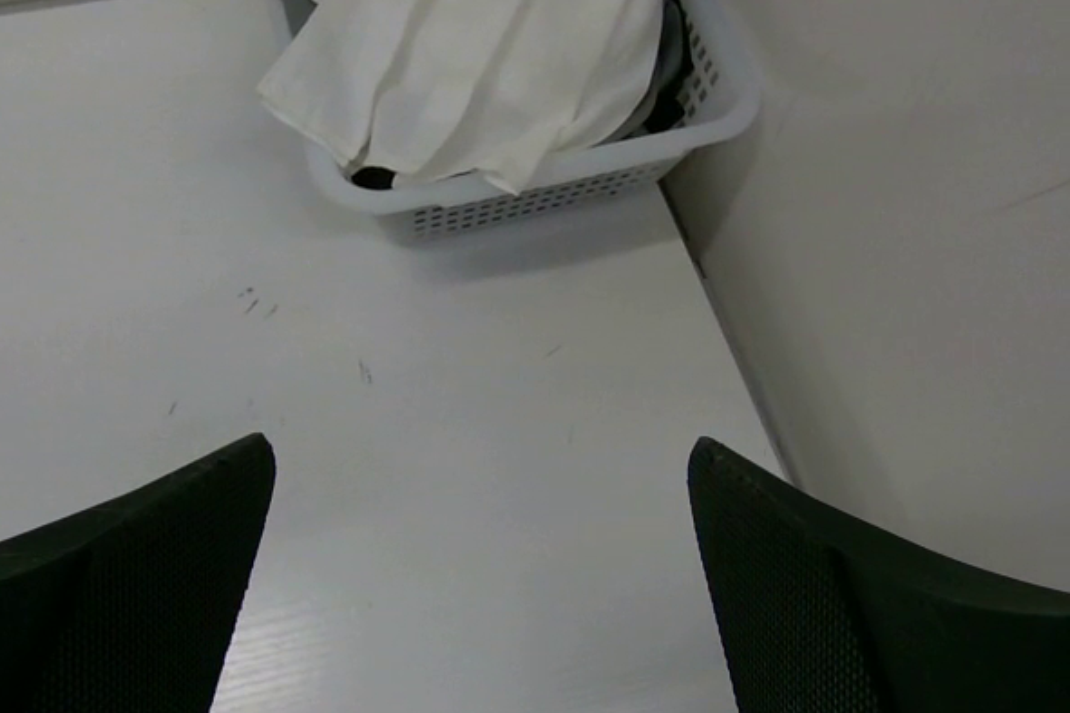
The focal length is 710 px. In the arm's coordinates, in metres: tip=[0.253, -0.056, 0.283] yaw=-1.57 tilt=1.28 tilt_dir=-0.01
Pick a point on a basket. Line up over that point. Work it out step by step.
Basket: pixel (721, 93)
Where the gripper would land: (482, 585)
Error right in the image ≈ 0.140 m
Error up in the image ≈ 0.280 m
Image right, in the arm's axes = (cos(yaw), sin(yaw)) = (cos(-1.57), sin(-1.57)) = (0.001, -1.000)
Image up, in the arm's axes = (-sin(yaw), cos(yaw)) = (1.000, 0.001)
Move = error right × image right + error up × image up = 0.140 × (0.001, -1.000) + 0.280 × (1.000, 0.001) = (0.280, -0.140) m
Goal = tip + move = (0.253, -0.056) + (0.280, -0.140) = (0.533, -0.196) m
Distance to move = √(0.280² + (-0.140)²) = 0.313 m
Lined up to begin with (within 0.02 m)? 0.313 ≥ 0.02, so no
